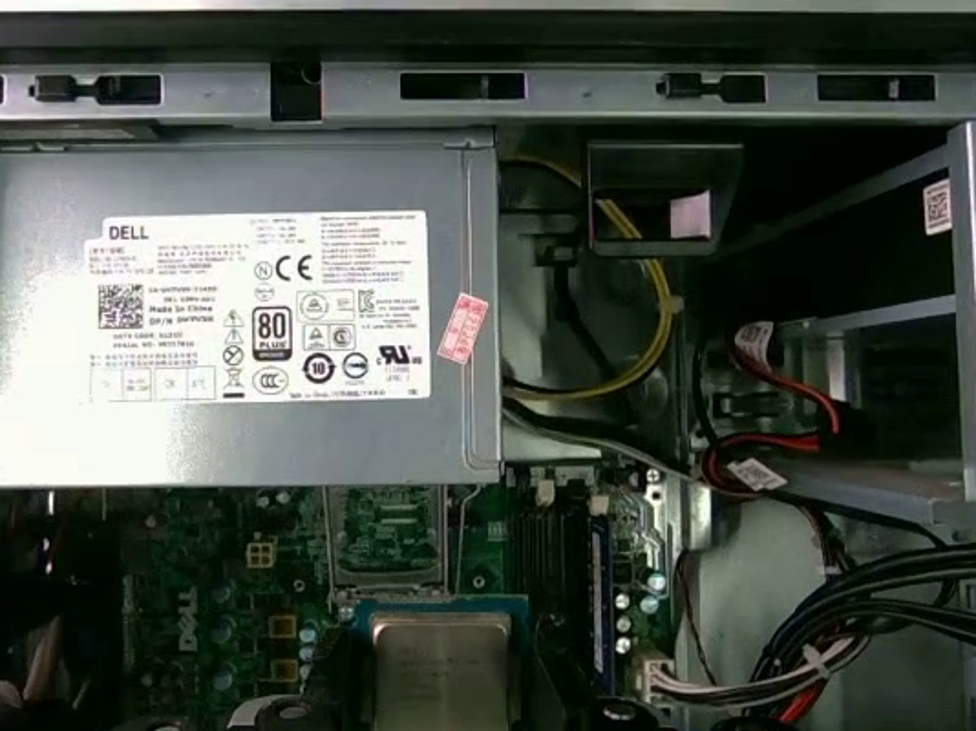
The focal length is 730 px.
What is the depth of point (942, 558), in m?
0.237
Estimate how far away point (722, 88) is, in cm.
15.7
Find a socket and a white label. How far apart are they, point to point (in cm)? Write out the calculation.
Socket: pixel (384, 530), depth ~ 30.2 cm
White label: pixel (218, 300), depth ~ 16.3 cm
Difference in the image plane ~ 8.9 cm
Depth difference = 30.2 - 16.3 = 13.9 cm
Distance = sqrt(difference in the image plane**2 + depth difference**2) = sqrt(8.9**2 + 13.9**2) = 16.5 cm
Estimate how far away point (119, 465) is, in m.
0.162
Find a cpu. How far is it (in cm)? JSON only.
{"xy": [443, 686], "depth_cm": 15.1}
